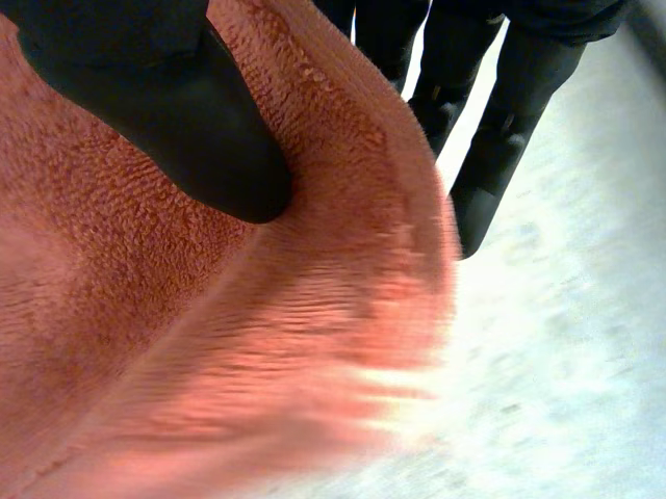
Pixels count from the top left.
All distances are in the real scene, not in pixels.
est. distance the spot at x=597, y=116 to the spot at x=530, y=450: 66 cm
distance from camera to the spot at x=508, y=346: 64 cm
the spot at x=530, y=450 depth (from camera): 61 cm
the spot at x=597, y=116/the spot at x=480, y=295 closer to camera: the spot at x=480, y=295
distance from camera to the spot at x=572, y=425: 64 cm
